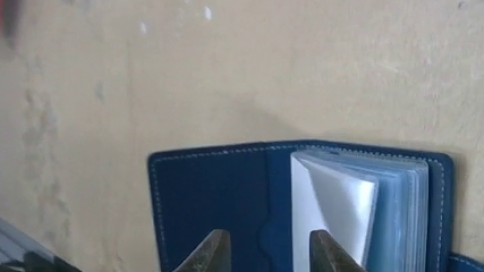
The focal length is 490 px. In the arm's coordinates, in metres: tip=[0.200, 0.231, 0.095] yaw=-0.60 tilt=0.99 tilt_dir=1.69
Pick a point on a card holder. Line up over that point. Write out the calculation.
Card holder: at (220, 186)
Where the gripper would land: (396, 199)
Error right in the picture ≈ -0.086 m
Error up in the picture ≈ -0.004 m
Picture right, in the arm's axes = (cos(yaw), sin(yaw)) = (cos(-0.60), sin(-0.60)) = (0.825, -0.565)
Picture up, in the arm's axes = (-sin(yaw), cos(yaw)) = (0.565, 0.825)
Move = error right * picture right + error up * picture up = -0.086 * (0.825, -0.565) + (-0.004) * (0.565, 0.825) = (-0.073, 0.045) m
New position = tip + move = (0.200, 0.231) + (-0.073, 0.045) = (0.127, 0.276) m
Distance to move = sqrt((-0.073)^2 + 0.045^2) = 0.086 m
Lined up before the move (within 0.02 m)? 0.086 >= 0.02, so no
